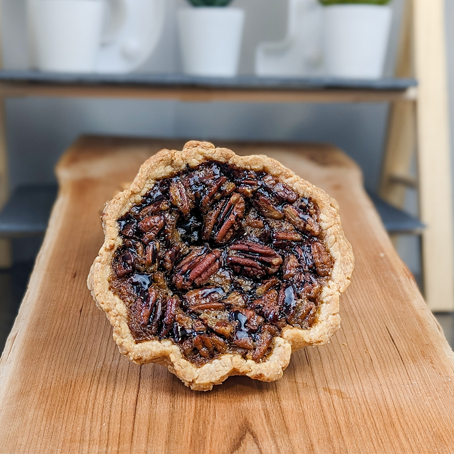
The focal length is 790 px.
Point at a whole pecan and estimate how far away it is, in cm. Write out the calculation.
Position in the image: (253, 259)
Endpoints: (228, 255), (281, 264)
Apparent span = √((281 - 228)² + (264 - 255)²) = 54 px
Physical span ≈ 2.7 cm
Distance = focal length · physical span / apparent span = 790 · 2.7 / 54 = 39.5 cm
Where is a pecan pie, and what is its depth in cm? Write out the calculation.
Position in the image: (220, 264)
Endpoints: (93, 264), (351, 266)
Apparent span = √((351 - 93)² + (266 - 264)²) = 258 px
Physical span ≈ 12.6 cm
Distance = focal length · physical span / apparent span = 790 · 12.6 / 258 = 38.6 cm
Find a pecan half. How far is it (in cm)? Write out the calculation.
Position in the image: (223, 219)
Endpoints: (207, 239), (240, 195)
Apparent span = √((240 - 207)² + (239 - 195)²) = 55 px
Physical span ≈ 2.8 cm
Distance = focal length · physical span / apparent span = 790 · 2.8 / 55 = 40.2 cm
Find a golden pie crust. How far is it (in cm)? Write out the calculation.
Position in the image: (225, 360)
Endpoints: (102, 246), (338, 300)
Apparent span = √((338 - 102)² + (300 - 246)²) = 242 px
Physical span ≈ 11.5 cm
Distance = focal length · physical span / apparent span = 790 · 11.5 / 242 = 37.5 cm
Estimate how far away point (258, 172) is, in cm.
40.0
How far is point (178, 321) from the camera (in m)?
0.373
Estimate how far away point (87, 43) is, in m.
0.560
